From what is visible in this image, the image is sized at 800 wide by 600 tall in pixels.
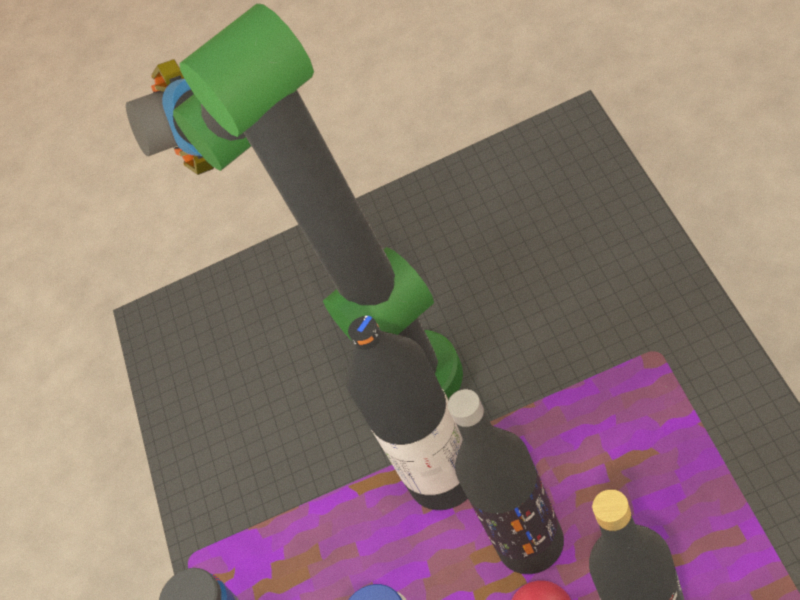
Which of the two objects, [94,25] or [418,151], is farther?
[94,25]

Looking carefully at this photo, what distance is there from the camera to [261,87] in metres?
1.182

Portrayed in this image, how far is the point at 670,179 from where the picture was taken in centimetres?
276.1

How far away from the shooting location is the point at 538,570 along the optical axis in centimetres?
139.8

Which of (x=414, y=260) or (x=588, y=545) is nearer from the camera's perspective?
(x=588, y=545)

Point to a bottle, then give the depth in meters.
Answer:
(630,556), 1.134 meters

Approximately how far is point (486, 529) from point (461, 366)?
0.285m

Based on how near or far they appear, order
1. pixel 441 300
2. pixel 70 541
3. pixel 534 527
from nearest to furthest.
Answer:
pixel 534 527
pixel 441 300
pixel 70 541

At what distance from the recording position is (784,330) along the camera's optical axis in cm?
246.7

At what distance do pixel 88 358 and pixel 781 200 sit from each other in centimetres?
156.0

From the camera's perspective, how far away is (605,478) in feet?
4.743

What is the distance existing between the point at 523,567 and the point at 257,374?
1.542ft

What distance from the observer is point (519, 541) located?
4.397 feet

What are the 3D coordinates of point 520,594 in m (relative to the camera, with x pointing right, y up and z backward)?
(0.124, -0.303, -1.327)

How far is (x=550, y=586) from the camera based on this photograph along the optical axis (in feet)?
4.352

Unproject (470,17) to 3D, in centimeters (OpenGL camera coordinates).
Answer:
(17.7, 71.1, -324.6)

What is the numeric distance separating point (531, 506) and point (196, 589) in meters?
0.364

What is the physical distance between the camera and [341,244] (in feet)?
4.424
